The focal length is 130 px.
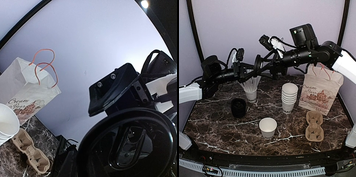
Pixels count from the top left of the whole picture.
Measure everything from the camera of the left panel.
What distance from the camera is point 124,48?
712 mm

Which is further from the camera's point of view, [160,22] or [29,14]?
[160,22]

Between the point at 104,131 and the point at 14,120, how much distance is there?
280 mm

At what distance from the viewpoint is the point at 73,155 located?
81 millimetres

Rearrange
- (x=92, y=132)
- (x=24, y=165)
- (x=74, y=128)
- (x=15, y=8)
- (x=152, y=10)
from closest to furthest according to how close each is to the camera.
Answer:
1. (x=92, y=132)
2. (x=24, y=165)
3. (x=15, y=8)
4. (x=74, y=128)
5. (x=152, y=10)

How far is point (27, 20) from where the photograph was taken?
637mm

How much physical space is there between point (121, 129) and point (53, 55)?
68.5 centimetres

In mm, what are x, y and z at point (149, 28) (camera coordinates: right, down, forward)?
(399, -378, 687)

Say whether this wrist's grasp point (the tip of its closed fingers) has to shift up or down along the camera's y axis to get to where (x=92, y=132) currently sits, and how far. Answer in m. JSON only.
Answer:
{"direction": "up", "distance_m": 0.024}

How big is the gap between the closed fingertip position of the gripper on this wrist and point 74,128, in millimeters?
748

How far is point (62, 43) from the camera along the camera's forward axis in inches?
27.14

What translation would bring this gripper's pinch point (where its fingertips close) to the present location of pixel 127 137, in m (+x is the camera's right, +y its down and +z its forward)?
(0.037, -0.014, 0.006)

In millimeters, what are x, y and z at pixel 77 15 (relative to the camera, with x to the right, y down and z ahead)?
(-60, -429, 660)

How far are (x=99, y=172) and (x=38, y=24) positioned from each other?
2.614 feet

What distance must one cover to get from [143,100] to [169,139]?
0.083 metres

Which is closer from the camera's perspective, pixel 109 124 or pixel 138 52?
pixel 109 124

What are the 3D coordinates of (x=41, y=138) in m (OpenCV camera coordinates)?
(-0.247, 0.269, 0.604)

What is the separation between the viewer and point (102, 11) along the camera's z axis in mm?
659

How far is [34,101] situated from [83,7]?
601 mm

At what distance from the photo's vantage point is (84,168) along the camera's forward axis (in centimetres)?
8.1

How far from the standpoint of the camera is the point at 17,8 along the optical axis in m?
0.504

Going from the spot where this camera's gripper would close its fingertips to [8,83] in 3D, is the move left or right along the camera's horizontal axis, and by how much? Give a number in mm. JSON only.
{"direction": "left", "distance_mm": 239}

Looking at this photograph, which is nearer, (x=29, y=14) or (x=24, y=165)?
(x=24, y=165)

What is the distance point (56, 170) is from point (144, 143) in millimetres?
571

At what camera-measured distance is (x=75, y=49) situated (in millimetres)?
700

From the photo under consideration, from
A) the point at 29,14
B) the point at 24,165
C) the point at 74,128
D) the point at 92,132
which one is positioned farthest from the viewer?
the point at 74,128

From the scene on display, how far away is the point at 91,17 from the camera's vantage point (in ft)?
2.179
